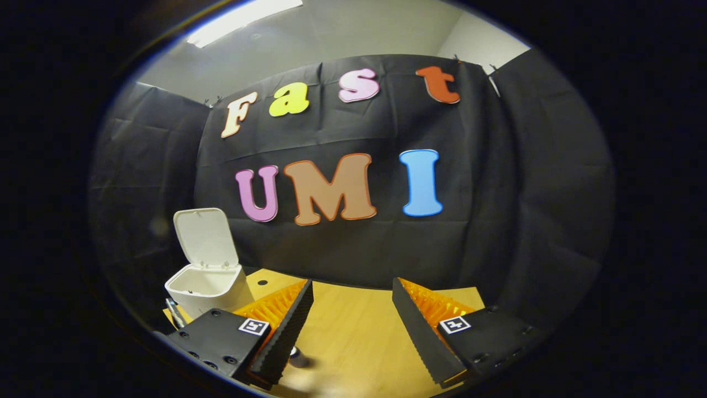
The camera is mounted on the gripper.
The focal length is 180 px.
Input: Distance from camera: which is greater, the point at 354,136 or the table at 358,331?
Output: The point at 354,136.
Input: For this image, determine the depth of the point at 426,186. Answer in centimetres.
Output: Around 61.9cm.
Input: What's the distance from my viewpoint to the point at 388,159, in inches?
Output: Around 25.3in.
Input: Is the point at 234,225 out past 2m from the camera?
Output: No.
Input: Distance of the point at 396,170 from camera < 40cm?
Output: No.
